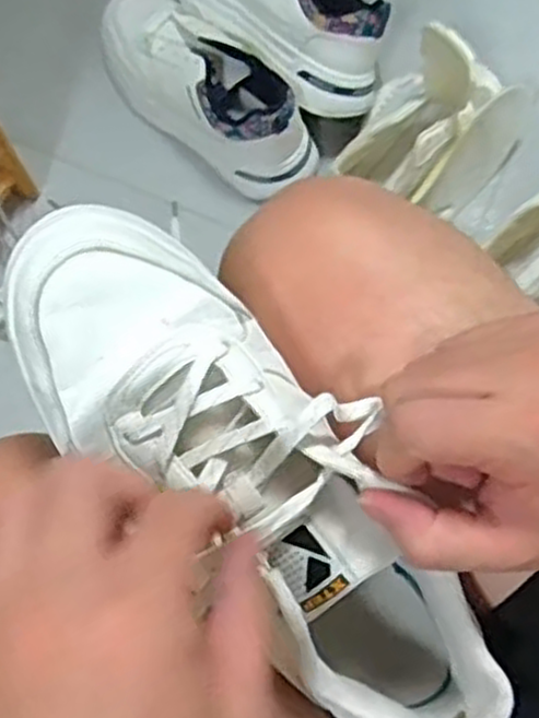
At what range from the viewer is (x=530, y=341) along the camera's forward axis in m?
0.32

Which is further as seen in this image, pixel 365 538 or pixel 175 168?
pixel 175 168

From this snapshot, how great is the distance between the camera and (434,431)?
301mm

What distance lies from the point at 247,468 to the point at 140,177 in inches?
25.87

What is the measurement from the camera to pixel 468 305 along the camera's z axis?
1.291ft

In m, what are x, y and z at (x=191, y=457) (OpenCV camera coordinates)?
(-0.032, 0.040, 0.345)

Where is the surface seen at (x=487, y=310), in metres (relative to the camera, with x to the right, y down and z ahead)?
(0.101, -0.022, 0.395)

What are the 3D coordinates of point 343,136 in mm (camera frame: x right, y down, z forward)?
(85, -253, 989)

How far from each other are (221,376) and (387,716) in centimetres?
16.2

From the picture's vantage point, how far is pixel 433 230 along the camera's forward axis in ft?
1.38

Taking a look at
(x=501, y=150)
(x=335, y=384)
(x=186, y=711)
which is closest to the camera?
(x=186, y=711)

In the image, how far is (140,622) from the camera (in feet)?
0.76

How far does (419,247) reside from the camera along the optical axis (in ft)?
1.33

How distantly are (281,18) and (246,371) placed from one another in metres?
0.64

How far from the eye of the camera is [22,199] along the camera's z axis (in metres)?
0.96

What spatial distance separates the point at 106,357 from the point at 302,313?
98 mm

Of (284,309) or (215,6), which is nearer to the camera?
(284,309)

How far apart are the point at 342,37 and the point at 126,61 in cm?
23.9

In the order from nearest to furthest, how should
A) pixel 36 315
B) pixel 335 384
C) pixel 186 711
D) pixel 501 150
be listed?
1. pixel 186 711
2. pixel 36 315
3. pixel 335 384
4. pixel 501 150

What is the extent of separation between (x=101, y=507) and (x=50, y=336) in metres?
0.11

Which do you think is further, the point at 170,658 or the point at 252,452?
the point at 252,452

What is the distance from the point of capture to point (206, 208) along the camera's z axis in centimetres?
92.1

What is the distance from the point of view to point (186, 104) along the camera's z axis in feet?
2.90
